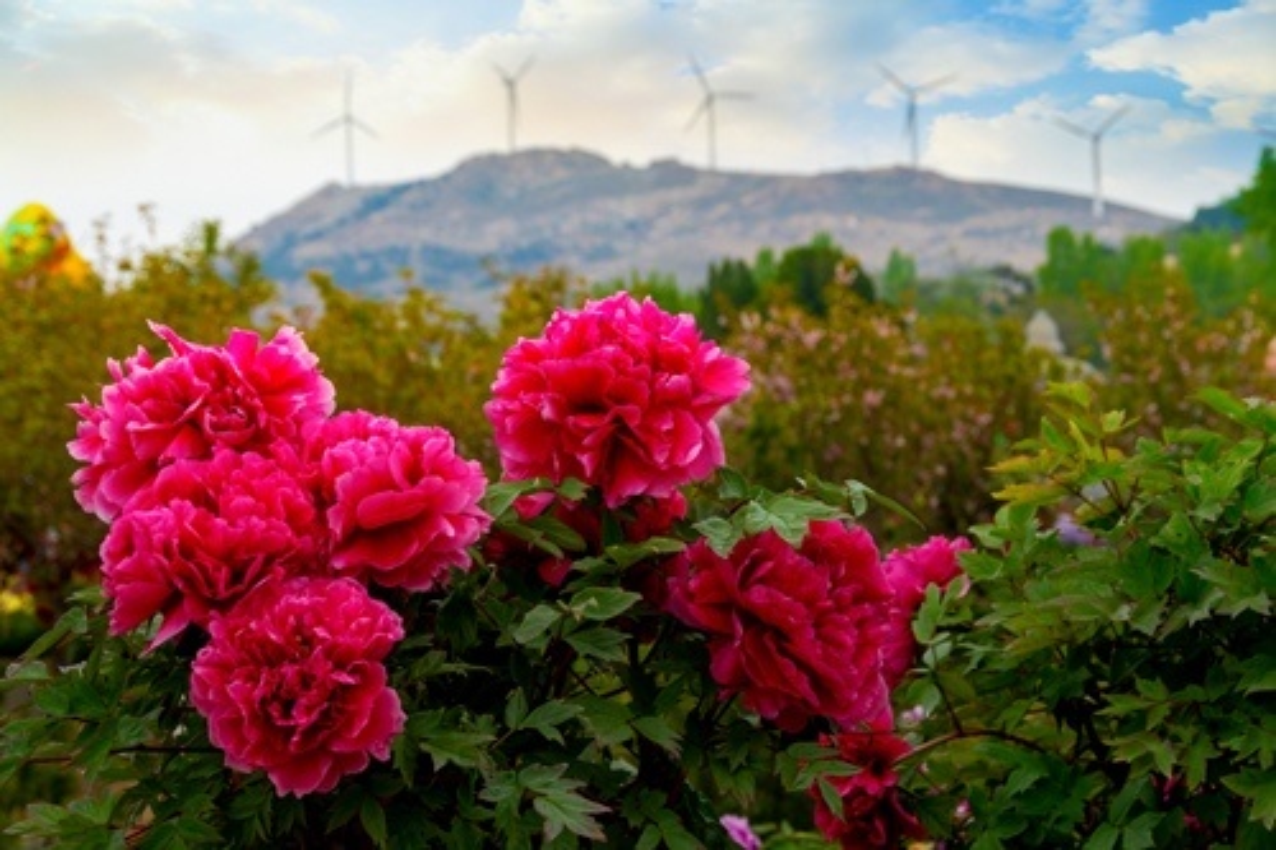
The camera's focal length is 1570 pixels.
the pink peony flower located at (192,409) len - 169 millimetres.
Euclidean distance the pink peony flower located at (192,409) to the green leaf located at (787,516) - 381 millimetres.
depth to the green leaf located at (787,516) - 944 millimetres.
